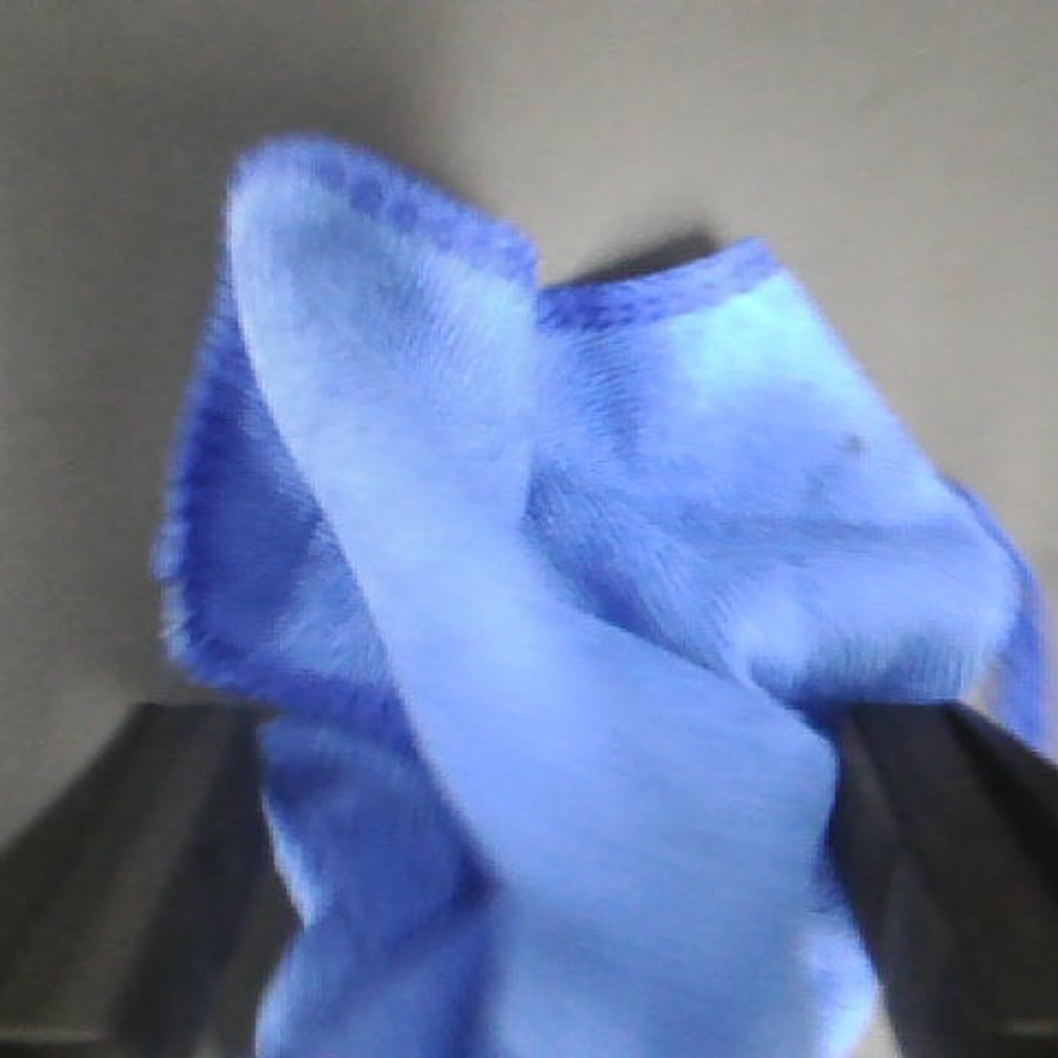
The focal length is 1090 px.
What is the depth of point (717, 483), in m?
0.143
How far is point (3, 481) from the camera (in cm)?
14.5
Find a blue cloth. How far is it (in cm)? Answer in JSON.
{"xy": [563, 556], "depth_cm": 13.5}
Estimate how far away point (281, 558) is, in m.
0.141
